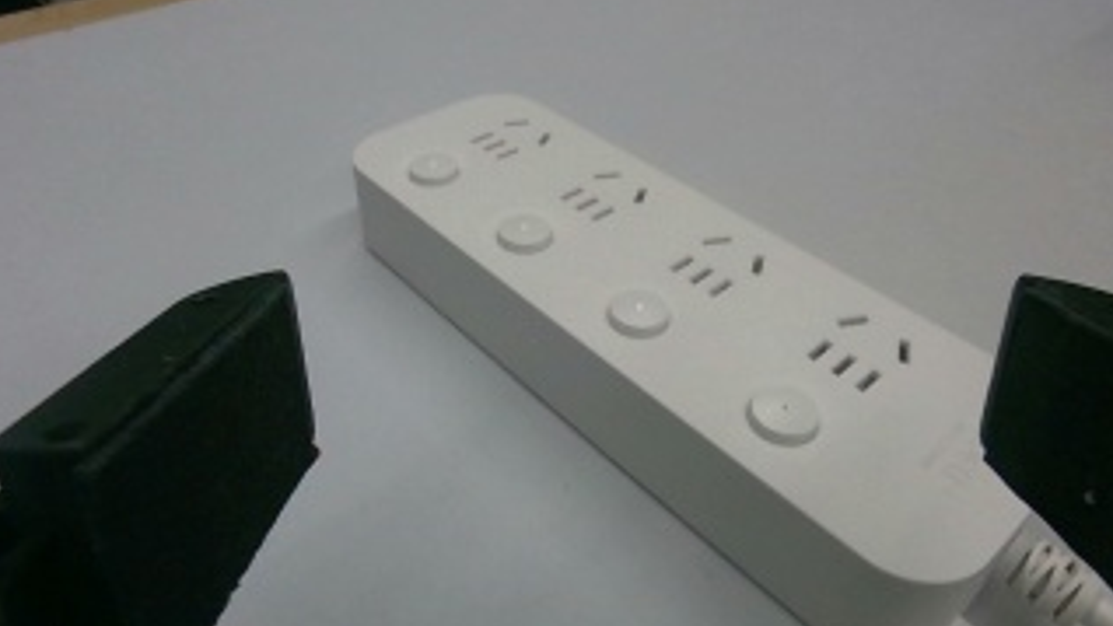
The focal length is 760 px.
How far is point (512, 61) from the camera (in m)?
0.36
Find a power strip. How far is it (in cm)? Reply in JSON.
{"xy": [778, 400], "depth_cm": 15.9}
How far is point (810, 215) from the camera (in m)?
0.27
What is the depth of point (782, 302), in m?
0.18
